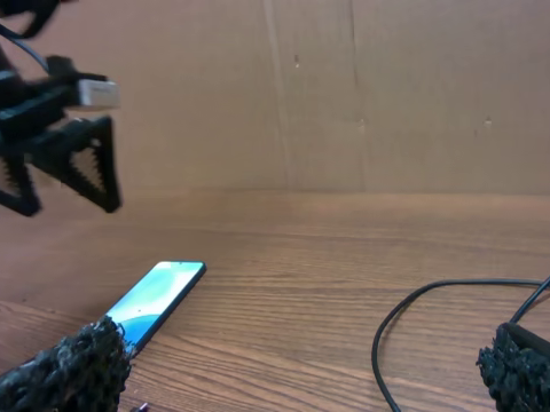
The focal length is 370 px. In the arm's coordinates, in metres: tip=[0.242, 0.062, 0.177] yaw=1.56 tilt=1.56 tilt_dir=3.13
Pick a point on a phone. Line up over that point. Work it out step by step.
Phone: at (140, 313)
Where the gripper would land: below the image
Error right in the image ≈ -0.219 m
Error up in the image ≈ 0.247 m
Image right, in the arm's axes = (cos(yaw), sin(yaw)) = (cos(1.56), sin(1.56)) = (0.011, 1.000)
Image up, in the arm's axes = (-sin(yaw), cos(yaw)) = (-1.000, 0.011)
Move = error right × image right + error up × image up = -0.219 × (0.011, 1.000) + 0.247 × (-1.000, 0.011) = (-0.249, -0.216) m
New position = tip + move = (0.242, 0.062) + (-0.249, -0.216) = (-0.007, -0.154) m
Length of the move = √((-0.249)² + (-0.216)²) = 0.330 m
Lined up before moving (within 0.02 m)? 0.330 ≥ 0.02, so no
